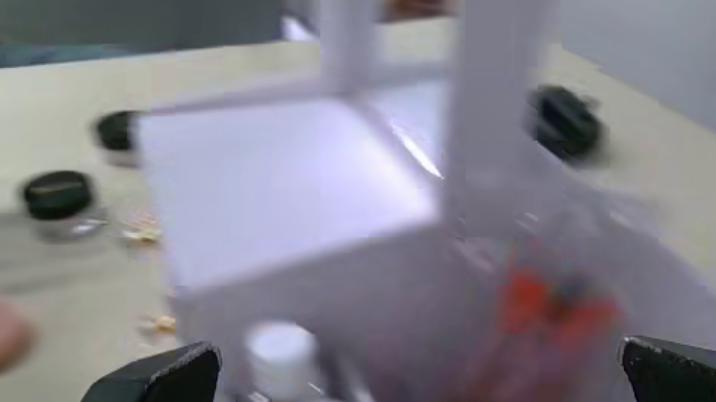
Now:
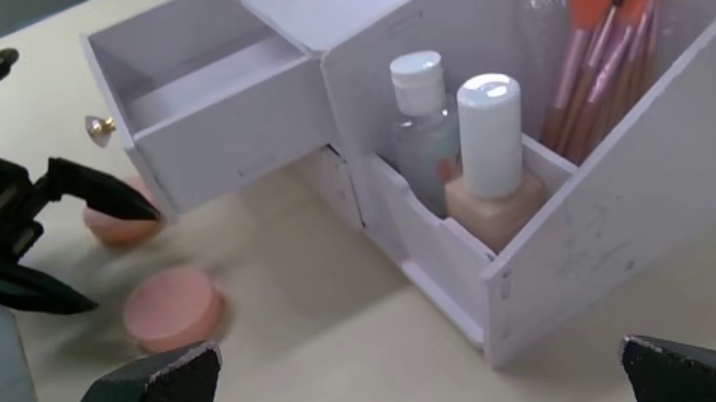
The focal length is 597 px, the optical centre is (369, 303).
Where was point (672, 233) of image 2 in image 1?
out of view
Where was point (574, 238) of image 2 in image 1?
out of view
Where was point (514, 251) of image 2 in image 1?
out of view
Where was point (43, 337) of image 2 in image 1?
out of view
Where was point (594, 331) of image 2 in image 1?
out of view
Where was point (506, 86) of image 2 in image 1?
out of view
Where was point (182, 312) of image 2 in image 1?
out of view
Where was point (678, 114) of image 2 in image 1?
out of view
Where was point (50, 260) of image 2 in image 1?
out of view
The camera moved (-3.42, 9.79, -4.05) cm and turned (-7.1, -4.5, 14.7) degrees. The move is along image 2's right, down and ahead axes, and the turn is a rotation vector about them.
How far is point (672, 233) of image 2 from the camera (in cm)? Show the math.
Match in image 1: out of view, so can't triangulate
Depth: about 29.5 cm
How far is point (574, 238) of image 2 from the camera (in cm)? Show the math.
Match in image 1: out of view, so can't triangulate
Depth: about 25.0 cm
